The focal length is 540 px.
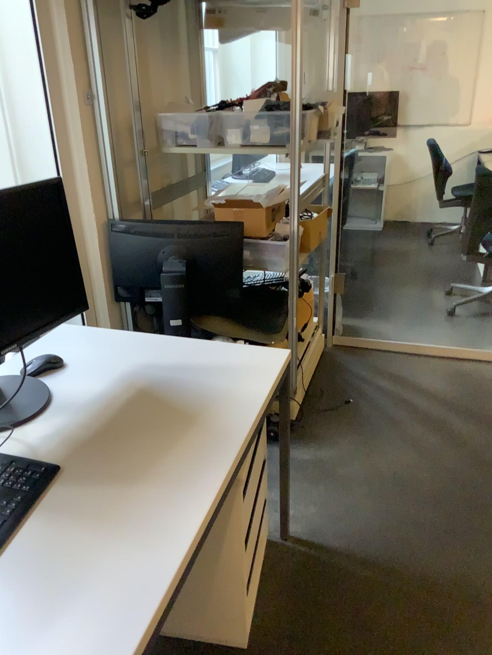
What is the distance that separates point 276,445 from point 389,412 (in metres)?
1.04

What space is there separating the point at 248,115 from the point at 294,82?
0.38 metres

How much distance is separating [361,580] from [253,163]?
6.35ft

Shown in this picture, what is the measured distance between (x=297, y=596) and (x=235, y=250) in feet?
4.34

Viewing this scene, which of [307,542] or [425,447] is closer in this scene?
[307,542]

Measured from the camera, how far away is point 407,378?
9.38ft

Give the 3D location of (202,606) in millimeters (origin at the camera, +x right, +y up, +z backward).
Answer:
(-116, -781, -1481)

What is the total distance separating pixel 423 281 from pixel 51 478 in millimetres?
3570

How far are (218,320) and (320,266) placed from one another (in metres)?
0.90

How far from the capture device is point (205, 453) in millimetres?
1180

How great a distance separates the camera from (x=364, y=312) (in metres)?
3.67

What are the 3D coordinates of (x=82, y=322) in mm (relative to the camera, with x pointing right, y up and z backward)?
(-652, -8, -2176)

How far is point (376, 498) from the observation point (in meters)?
2.06

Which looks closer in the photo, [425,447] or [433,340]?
[425,447]

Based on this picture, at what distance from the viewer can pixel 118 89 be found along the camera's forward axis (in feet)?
7.07

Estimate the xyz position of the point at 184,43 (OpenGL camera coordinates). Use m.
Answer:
(-0.31, 1.44, -2.82)

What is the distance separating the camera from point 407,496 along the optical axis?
206cm

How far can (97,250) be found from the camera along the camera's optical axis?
2254 millimetres

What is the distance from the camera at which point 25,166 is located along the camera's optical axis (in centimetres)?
216

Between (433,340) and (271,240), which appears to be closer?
(271,240)

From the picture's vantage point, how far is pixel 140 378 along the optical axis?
1.47 m

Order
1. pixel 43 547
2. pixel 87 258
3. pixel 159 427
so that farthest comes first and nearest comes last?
pixel 87 258, pixel 159 427, pixel 43 547

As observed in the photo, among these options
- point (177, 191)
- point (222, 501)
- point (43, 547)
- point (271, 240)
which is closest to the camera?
point (43, 547)
